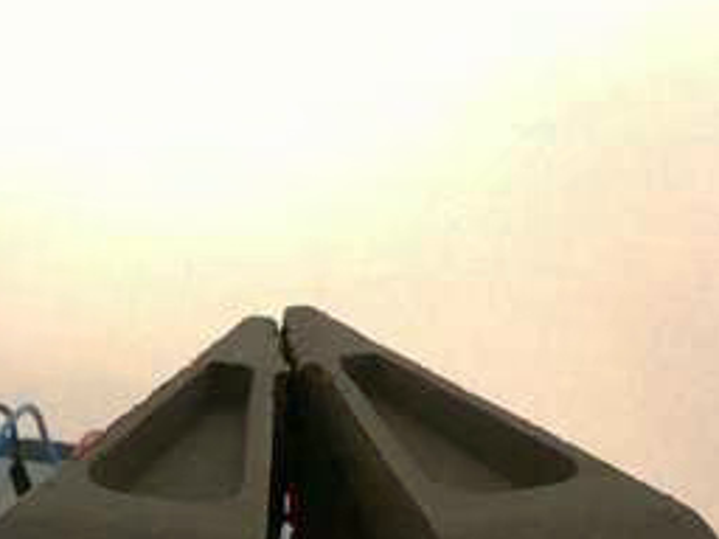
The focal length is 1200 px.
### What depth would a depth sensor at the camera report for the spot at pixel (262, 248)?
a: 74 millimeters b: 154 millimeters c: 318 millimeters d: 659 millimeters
d

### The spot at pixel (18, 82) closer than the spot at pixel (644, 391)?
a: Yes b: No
b

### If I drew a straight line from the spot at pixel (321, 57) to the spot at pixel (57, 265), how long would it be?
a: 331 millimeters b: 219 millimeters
b

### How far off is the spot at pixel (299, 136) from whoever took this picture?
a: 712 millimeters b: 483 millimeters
a

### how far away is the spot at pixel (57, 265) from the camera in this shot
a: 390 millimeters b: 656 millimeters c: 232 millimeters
b

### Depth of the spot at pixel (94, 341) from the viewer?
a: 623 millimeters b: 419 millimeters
a

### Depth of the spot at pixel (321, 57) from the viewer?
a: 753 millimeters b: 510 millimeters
a

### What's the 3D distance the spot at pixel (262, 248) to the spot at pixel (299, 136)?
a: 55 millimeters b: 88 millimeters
b

